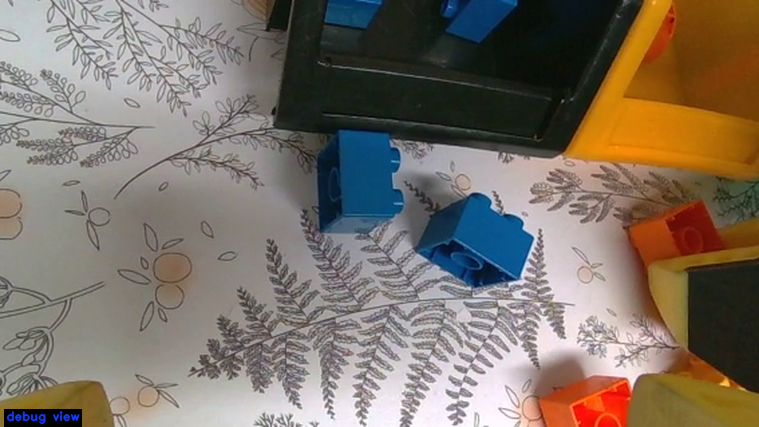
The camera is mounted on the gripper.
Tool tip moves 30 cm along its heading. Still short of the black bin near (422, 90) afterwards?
no
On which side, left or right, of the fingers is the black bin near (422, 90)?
right
